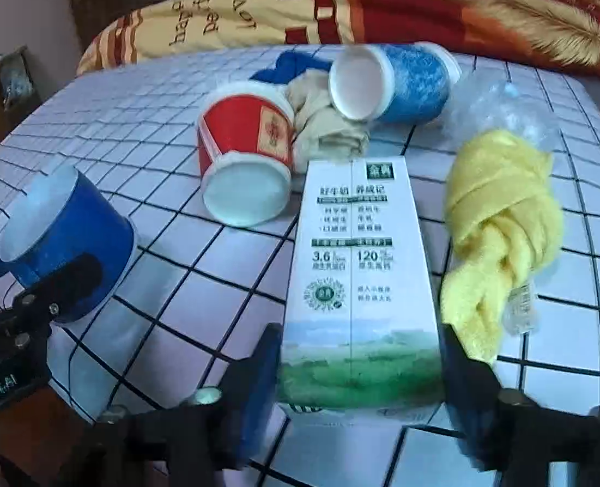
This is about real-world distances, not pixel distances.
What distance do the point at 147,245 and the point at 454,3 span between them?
51.5 centimetres

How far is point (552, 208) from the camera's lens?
0.119 m

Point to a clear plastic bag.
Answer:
(511,110)

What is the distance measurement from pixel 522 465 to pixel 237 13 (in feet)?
2.272

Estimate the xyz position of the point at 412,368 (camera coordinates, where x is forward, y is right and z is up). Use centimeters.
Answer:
(9.3, 3.3, -3.9)

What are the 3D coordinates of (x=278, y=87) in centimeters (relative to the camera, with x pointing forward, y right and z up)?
(26.6, -2.3, 13.3)

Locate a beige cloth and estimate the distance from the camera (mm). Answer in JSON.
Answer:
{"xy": [326, 126], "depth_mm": 209}

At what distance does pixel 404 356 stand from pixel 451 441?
4.9cm

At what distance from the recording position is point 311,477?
10.6 centimetres

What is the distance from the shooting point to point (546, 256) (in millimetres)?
122

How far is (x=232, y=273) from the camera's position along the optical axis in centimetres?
18.4

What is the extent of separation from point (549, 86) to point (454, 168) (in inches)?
12.32

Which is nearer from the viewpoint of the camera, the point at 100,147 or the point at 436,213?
the point at 436,213

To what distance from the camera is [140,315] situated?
0.175 metres

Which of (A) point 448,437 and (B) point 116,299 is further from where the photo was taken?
(B) point 116,299

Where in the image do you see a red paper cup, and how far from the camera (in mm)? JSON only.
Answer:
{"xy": [244, 165], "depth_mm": 172}

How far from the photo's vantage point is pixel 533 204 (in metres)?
0.121

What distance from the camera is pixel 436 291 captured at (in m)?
0.151

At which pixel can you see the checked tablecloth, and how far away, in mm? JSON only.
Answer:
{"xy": [598, 285], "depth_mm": 128}

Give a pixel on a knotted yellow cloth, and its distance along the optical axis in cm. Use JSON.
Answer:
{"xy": [501, 228], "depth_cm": 12.5}

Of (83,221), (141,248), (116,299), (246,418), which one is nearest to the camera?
(246,418)

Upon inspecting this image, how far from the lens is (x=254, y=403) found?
7.9 centimetres
